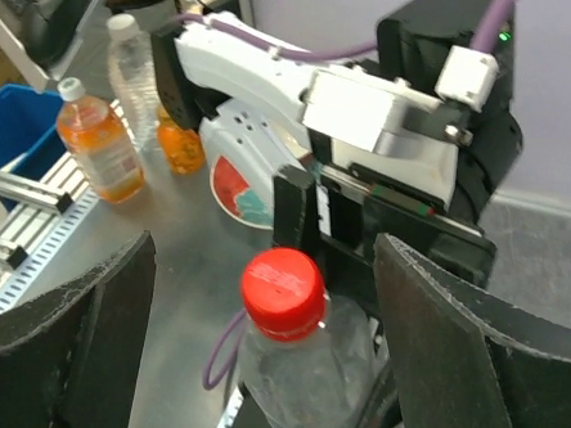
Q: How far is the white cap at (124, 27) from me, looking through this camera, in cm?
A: 70.7 cm
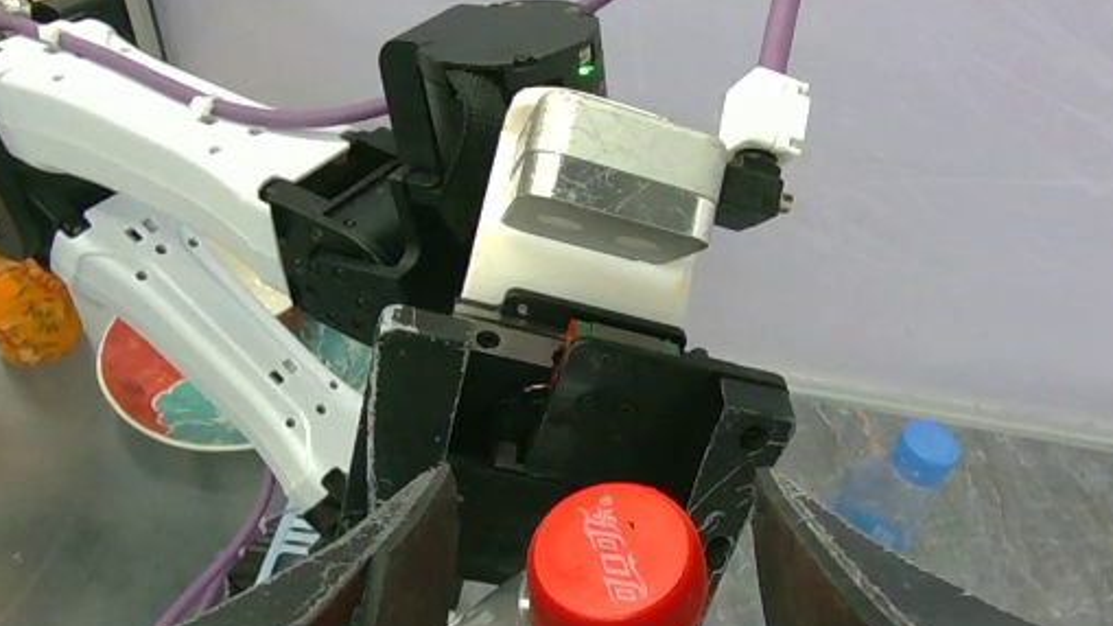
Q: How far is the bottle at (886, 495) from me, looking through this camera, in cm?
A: 48.3 cm
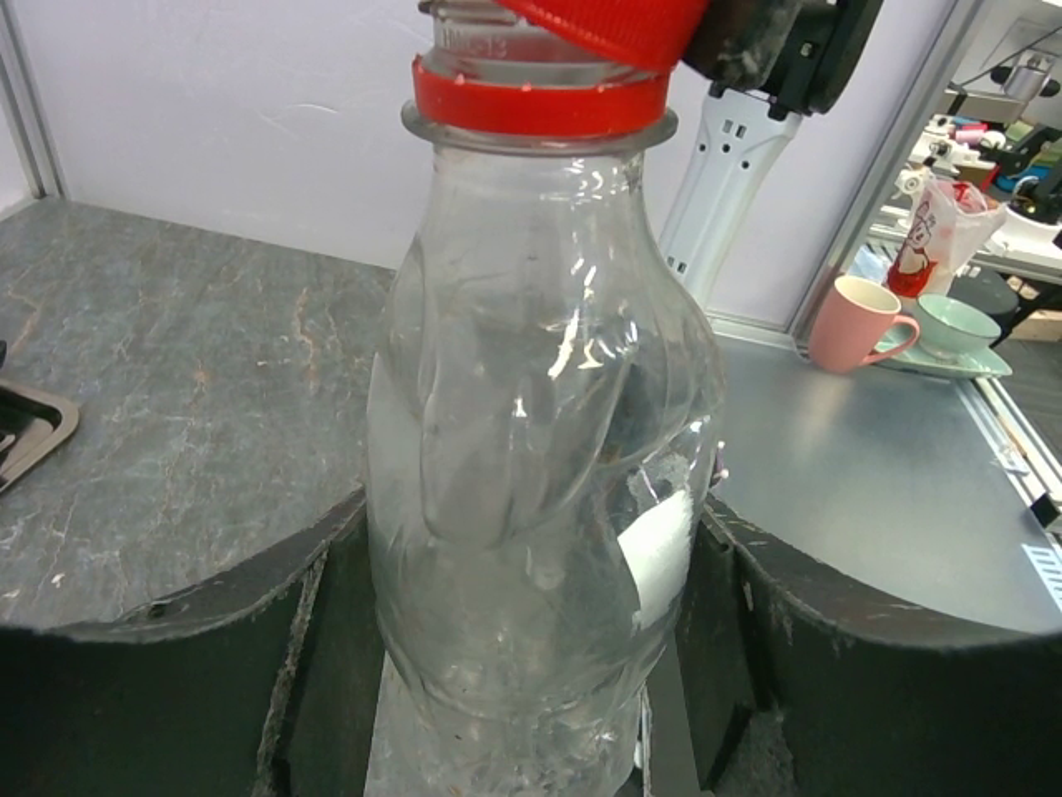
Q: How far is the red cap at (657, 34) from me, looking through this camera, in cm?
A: 6.7 cm
